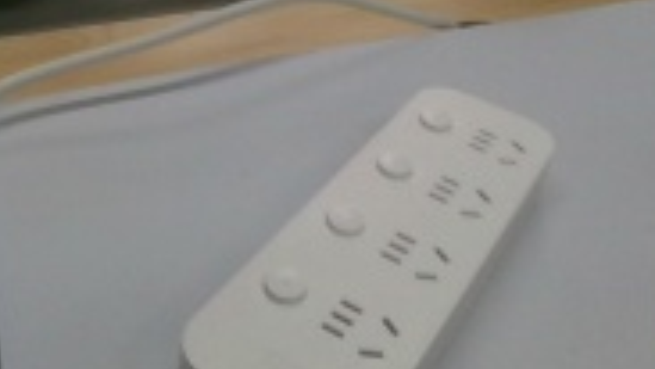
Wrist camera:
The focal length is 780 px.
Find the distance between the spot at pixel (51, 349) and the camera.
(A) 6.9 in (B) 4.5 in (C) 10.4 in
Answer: C
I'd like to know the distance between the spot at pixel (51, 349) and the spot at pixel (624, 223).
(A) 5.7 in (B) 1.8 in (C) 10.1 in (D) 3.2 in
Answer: C
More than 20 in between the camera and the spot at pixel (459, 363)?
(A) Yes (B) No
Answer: B
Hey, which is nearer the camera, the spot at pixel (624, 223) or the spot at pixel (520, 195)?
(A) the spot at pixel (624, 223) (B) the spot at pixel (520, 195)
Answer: B
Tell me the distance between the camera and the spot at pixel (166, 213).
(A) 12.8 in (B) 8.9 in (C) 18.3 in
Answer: A
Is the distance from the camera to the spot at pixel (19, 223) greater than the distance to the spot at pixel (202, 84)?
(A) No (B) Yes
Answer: A
